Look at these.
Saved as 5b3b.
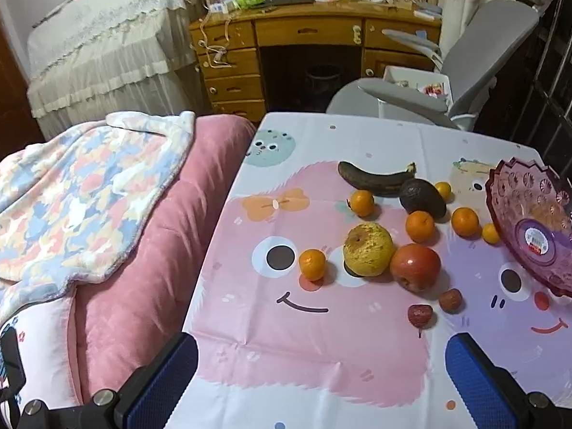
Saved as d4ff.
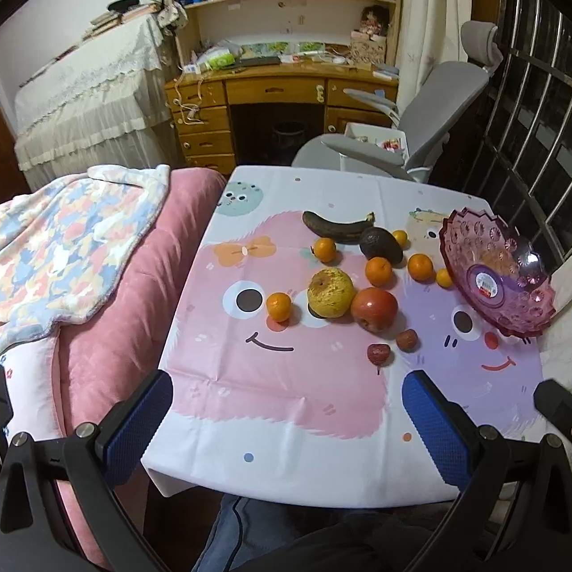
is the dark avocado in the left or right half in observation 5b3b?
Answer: right
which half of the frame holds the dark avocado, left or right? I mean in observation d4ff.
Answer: right
